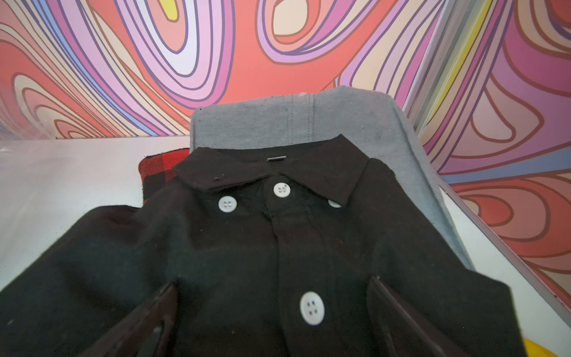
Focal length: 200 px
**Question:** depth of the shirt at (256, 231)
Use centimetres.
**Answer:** 12.2 cm

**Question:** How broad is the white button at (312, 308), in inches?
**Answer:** 0.5 in

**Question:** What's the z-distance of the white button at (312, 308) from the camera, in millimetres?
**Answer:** 91 mm

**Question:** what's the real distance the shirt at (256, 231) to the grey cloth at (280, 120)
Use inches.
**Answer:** 5.6 in

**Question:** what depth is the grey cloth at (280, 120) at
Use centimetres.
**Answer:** 22.9 cm

